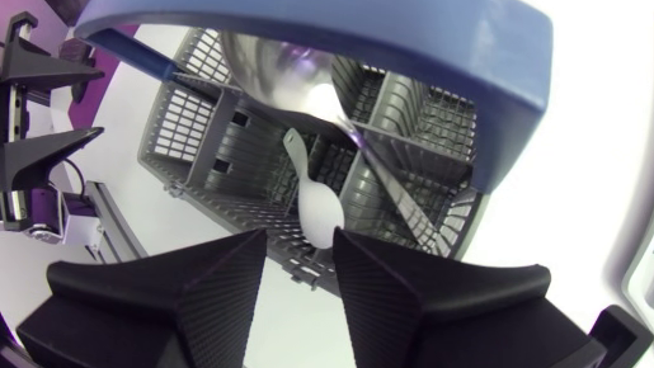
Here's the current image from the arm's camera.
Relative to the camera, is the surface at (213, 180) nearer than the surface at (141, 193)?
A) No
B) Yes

B)

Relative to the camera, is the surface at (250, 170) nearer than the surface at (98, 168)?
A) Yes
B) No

A)

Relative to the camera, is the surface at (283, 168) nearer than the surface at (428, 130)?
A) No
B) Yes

A)

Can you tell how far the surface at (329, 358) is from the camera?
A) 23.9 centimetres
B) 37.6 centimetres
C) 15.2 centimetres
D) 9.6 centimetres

A)

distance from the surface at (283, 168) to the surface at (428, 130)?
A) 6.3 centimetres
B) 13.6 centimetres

B)

